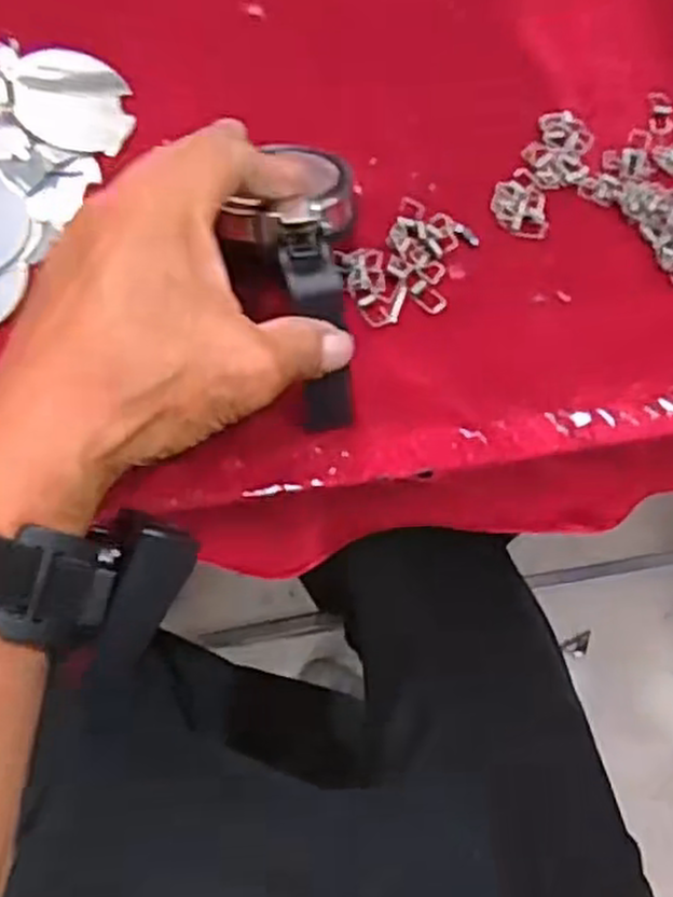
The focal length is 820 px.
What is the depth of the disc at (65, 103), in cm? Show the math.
Edges: (12, 116), (133, 116)
True size ≈ 5.7 cm
Apparent size = 133 - 12 = 121 px
Depth = focal length · true size / apparent size = 820 · 5.7 / 121 = 38.6 cm
